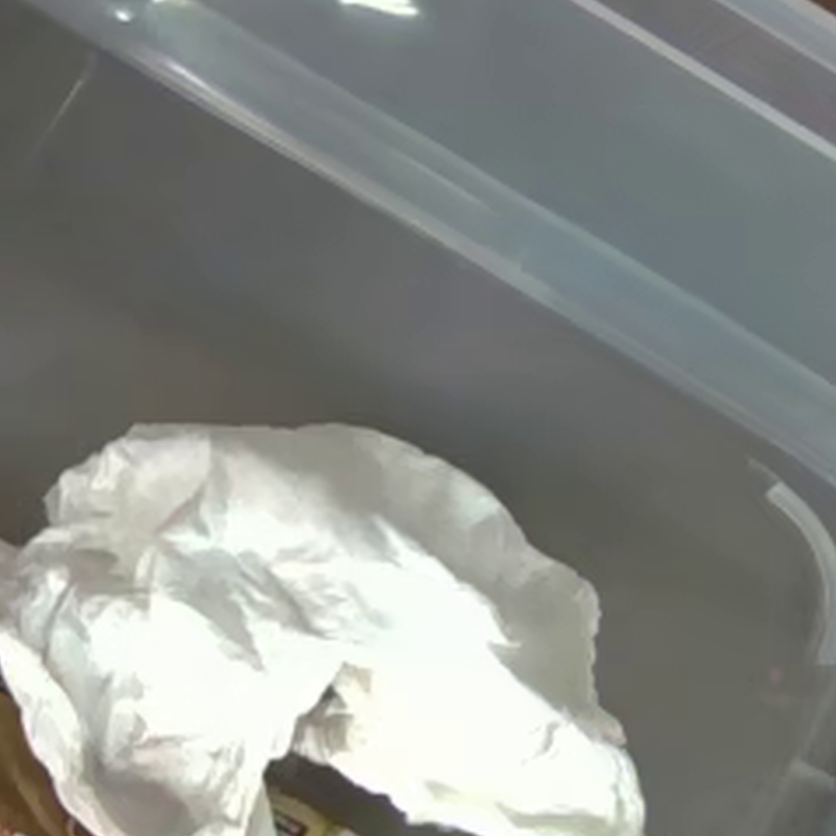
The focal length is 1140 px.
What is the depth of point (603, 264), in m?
0.24
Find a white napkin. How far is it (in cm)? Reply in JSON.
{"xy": [267, 564], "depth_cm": 17.2}
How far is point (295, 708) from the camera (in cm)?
17.9
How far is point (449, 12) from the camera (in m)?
0.19
